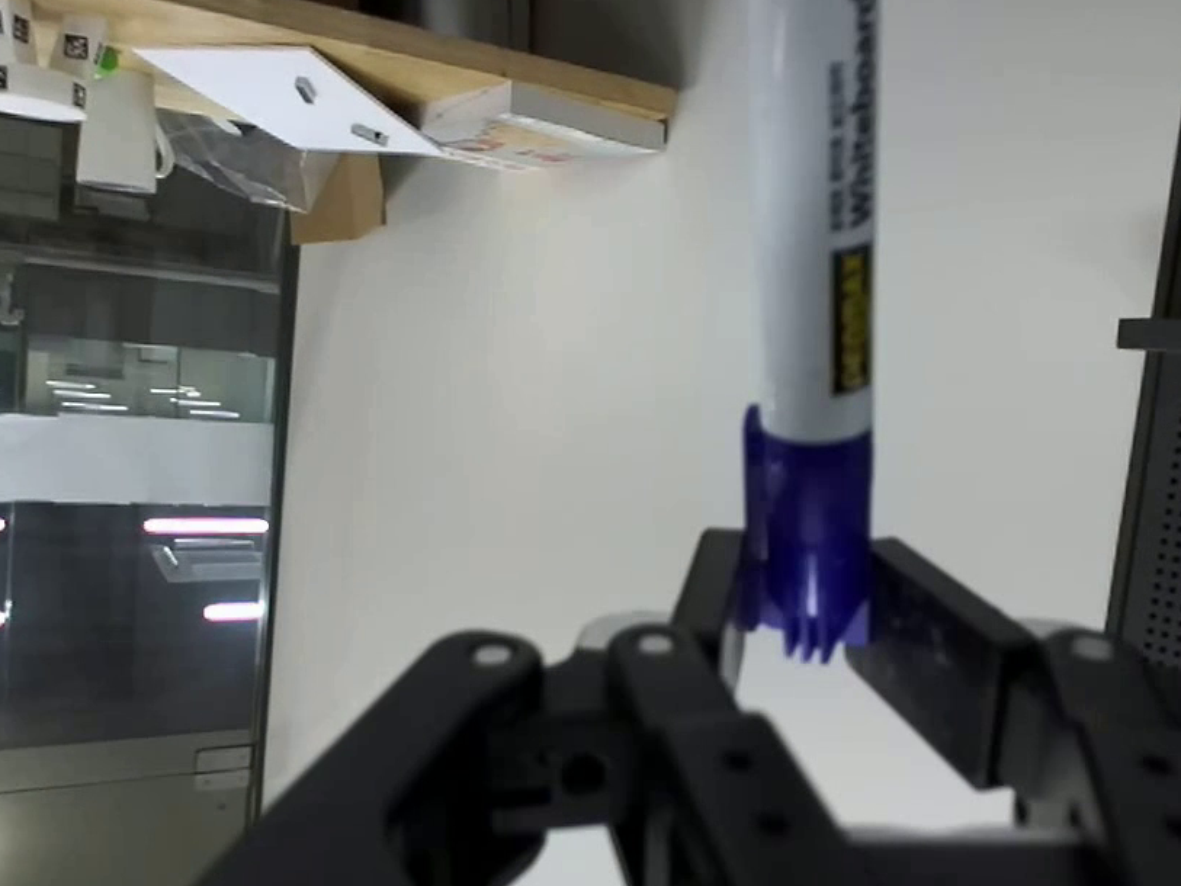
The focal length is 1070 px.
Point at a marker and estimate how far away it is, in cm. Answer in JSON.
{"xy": [817, 221], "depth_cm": 13.1}
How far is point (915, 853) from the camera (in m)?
0.093
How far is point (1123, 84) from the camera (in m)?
0.756
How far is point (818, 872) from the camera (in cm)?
8.1
